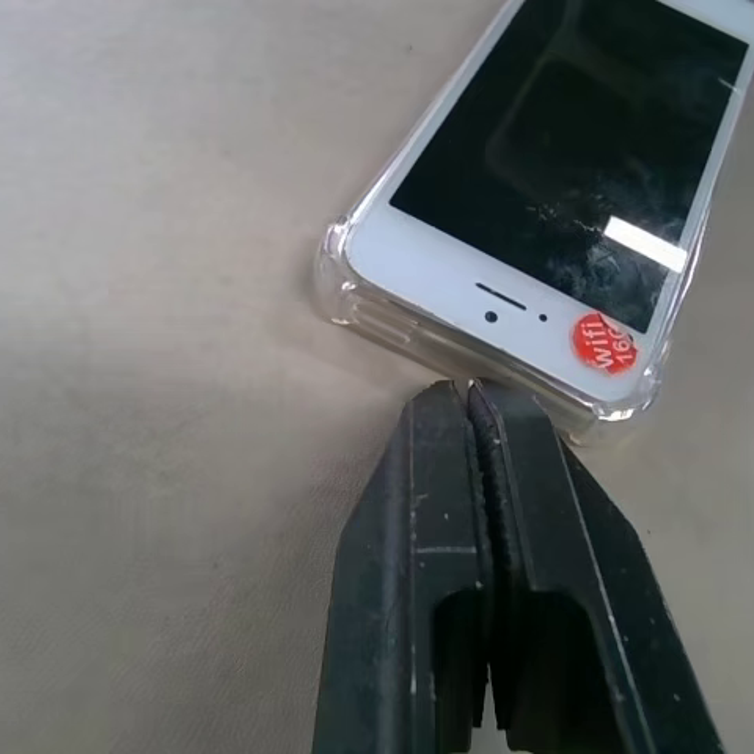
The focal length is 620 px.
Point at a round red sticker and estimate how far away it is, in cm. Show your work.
Location: (603, 346)
Edge pixels: (575, 325), (631, 366)
Span in the image = √((631 - 575)² + (366 - 325)²) = 69 px
Physical span ≈ 1.2 cm
Depth = focal length · physical span / span in the image = 620 · 1.2 / 69 = 10.8 cm
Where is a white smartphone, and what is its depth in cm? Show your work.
Location: (538, 215)
Edge pixels: (445, 88), (704, 218)
Span in the image = √((704 - 445)² + (218 - 88)²) = 290 px
Physical span ≈ 5.8 cm
Depth = focal length · physical span / span in the image = 620 · 5.8 / 290 = 12.4 cm
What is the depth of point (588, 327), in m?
0.11
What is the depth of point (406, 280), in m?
0.10
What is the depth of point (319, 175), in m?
0.12
